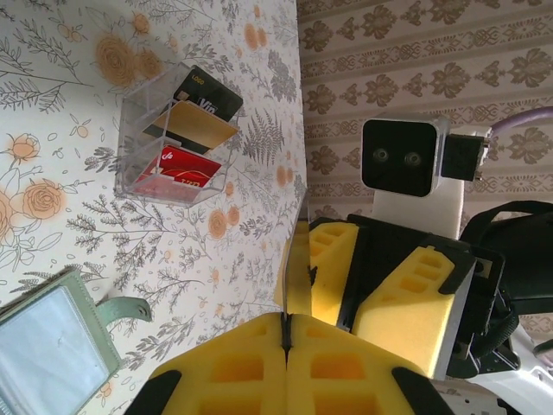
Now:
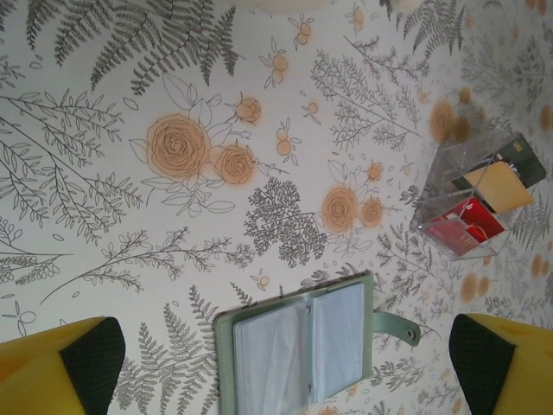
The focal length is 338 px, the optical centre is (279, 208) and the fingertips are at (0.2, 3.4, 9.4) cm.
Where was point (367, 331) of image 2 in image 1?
[96, 329]
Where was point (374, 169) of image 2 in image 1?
[21, 145]
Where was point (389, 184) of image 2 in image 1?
[58, 156]
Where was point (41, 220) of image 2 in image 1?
out of view
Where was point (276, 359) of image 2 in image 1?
out of view
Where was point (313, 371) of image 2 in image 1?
out of view
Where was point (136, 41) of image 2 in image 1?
out of view
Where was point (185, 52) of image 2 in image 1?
out of view
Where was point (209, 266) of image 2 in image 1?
out of view
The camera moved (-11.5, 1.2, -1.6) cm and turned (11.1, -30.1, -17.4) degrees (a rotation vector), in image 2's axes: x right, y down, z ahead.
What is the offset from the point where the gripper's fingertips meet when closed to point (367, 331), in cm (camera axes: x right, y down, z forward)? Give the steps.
Match in image 1: (96, 329)
Lens distortion: small
Without the rotation = (96, 329) rotated by (-11.1, 30.1, 17.4) degrees = (247, 352)
Disparity in x = 247 - 367 = -120 px
Pixels from centre = 247 - 279 = -32 px
Depth = (focal length * move right - pixels from centre * move ahead) / disparity = (338 * (-11.5) - (-32) * (-1.6)) / (-120) = (-3887 - 51.2) / (-120) = -3938.2 / (-120) = 32.8 cm
Right of the camera ~ 8.6 cm
Down from the camera ~ 12.1 cm
Offset = (right, down, depth) - fingertips = (8.6, 12.1, 32.8) - (0.2, 3.4, 9.4) = (8.4, 8.7, 23.4) cm
Is that point where the fingertips would close? no
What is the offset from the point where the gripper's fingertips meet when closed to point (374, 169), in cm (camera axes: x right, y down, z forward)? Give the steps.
Match in image 1: (21, 145)
Lens distortion: small
Without the rotation = (21, 145) rotated by (-11.1, 30.1, 17.4) degrees = (251, 182)
Disparity in x = 251 - 374 = -123 px
Pixels from centre = 251 - 279 = -28 px
Depth = (focal length * move right - pixels from centre * move ahead) / disparity = (338 * (-11.5) - (-28) * (-1.6)) / (-123) = (-3887 - 44.8) / (-123) = -3931.8 / (-123) = 32.0 cm
Right of the camera = (x - centre x) * depth / focal length = (374 - 279) * 32.0 / 338 = 9.0 cm
Down from the camera = (y - centre y) * depth / focal length = (169 - 208) * 32.0 / 338 = -3.7 cm
Offset = (right, down, depth) - fingertips = (9.0, -3.7, 32.0) - (0.2, 3.4, 9.4) = (8.8, -7.1, 22.6) cm
Is that point where the fingertips would close? no
